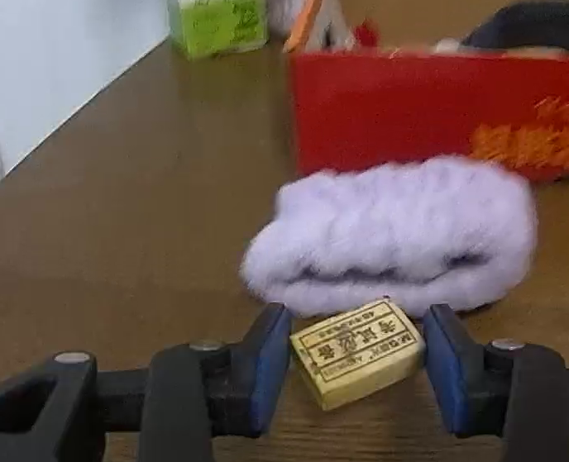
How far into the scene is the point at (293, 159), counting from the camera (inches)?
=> 13.4 inches
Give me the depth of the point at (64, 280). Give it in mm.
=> 261 millimeters
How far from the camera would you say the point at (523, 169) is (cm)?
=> 28.8 centimeters
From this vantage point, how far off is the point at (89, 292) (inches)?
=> 10.0 inches
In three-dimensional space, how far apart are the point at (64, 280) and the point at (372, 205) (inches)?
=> 5.5 inches
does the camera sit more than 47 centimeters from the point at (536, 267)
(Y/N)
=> N
